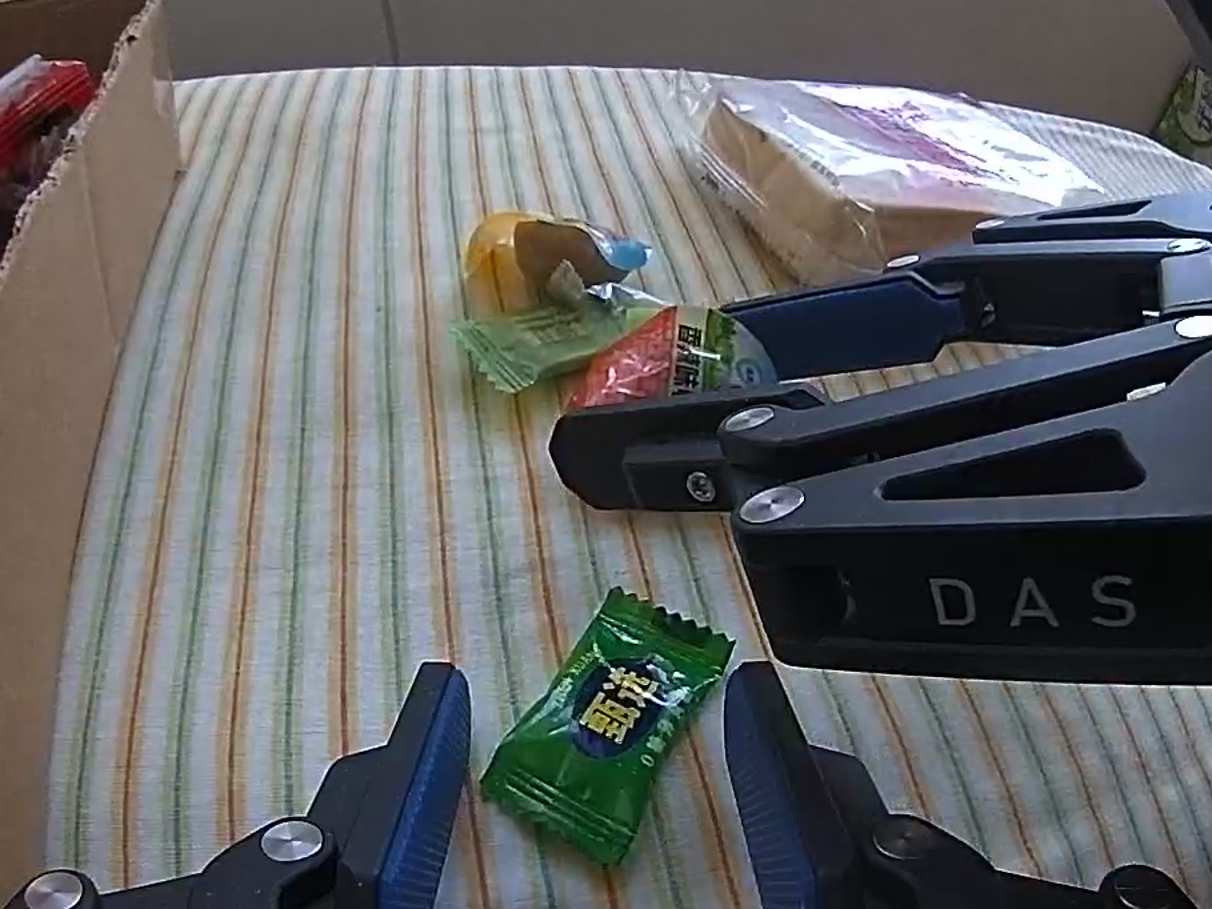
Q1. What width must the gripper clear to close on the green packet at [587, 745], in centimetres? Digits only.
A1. 2.1

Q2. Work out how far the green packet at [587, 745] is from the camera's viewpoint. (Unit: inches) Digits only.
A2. 4.7

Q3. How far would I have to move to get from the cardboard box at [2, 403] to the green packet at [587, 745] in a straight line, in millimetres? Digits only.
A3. 102

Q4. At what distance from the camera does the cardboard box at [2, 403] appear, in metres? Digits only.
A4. 0.095

